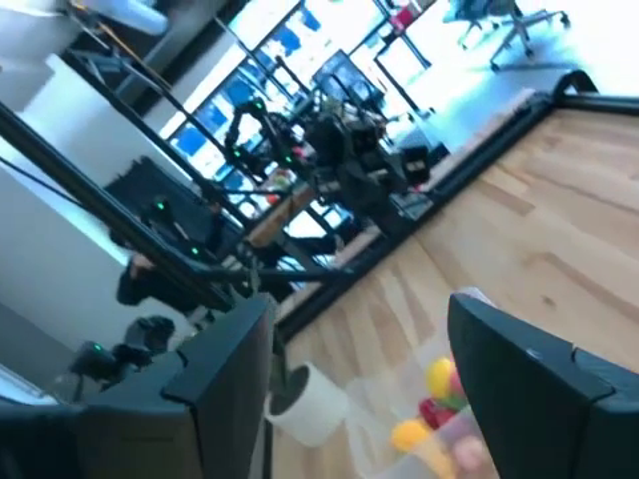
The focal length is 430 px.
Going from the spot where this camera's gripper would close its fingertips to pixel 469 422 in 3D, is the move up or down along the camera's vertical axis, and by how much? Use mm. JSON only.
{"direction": "down", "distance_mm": 150}

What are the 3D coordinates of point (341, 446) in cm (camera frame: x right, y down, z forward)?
(2.9, 26.9, 56.2)

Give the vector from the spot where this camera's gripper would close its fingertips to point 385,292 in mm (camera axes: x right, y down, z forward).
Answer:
(102, 74, 650)

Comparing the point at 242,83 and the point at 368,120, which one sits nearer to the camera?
the point at 368,120

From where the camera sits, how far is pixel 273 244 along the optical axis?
77.89 inches

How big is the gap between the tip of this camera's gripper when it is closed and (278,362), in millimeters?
503

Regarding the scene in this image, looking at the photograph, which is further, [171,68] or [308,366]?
[171,68]

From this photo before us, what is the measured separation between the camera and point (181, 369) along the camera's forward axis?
67mm

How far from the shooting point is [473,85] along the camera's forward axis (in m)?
4.182

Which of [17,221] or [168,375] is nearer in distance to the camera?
[168,375]

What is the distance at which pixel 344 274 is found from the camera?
2.868 feet

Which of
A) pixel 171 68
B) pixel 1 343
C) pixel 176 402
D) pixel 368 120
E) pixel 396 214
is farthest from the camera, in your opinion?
pixel 171 68

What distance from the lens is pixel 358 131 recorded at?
0.651 metres

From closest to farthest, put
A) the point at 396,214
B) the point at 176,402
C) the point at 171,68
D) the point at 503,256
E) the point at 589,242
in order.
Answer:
the point at 176,402 → the point at 589,242 → the point at 503,256 → the point at 396,214 → the point at 171,68

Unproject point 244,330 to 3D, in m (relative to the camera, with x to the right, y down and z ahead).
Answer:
(-0.014, 0.017, 0.082)

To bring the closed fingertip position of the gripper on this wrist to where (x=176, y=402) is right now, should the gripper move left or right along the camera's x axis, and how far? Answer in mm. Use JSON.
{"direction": "left", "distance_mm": 32}

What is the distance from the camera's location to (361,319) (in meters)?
0.753

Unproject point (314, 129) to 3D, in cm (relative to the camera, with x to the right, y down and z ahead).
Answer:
(-0.7, -17.1, 67.3)

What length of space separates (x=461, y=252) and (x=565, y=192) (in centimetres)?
17.0

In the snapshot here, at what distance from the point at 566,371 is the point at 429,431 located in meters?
0.412

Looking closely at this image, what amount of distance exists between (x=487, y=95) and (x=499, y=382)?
162.31 inches

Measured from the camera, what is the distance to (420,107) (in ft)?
14.955

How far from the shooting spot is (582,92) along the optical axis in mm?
735

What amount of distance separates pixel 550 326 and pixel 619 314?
6.8 cm

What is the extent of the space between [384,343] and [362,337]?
0.064 m

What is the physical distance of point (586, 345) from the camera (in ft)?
1.346

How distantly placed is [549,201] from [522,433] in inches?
23.96
